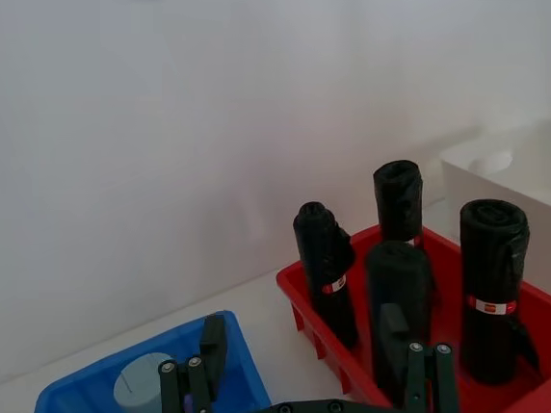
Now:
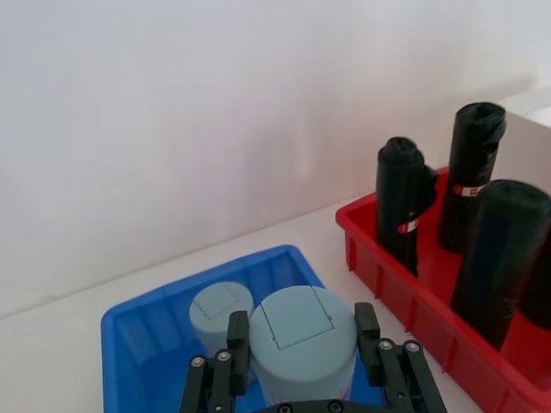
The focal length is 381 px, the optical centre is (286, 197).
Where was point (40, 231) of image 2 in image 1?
[0, 310]
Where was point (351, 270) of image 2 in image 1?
[299, 329]
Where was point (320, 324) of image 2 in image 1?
hidden
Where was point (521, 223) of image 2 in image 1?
[400, 285]
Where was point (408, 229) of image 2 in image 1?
[334, 289]
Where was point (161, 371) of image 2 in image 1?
out of view
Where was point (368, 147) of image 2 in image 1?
hidden
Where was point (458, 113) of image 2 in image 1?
[376, 172]
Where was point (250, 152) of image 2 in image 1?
[201, 220]
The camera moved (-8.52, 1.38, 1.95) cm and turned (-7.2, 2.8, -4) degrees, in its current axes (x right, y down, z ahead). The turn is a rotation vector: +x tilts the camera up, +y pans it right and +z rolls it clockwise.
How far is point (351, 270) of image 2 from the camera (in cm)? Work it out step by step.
In image 1: (299, 329)
Lens distortion: small
With the camera's turn undone = (299, 329) rotated by (7.2, -2.8, 4) degrees = (273, 277)
Parallax in x = 273 - 351 = -78 px
Pixels from centre = 273 - 286 = -13 px
Depth = (focal length · move right - pixels from centre · move ahead) / parallax = (381 · (-8.52) - (-13) · 1.95) / (-78) = (-3246.12 - (-25.35)) / (-78) = -3220.77 / (-78) = 41.3 cm
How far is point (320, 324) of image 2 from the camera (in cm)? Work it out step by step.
In image 1: hidden, so can't triangulate
Depth ≈ 17.6 cm
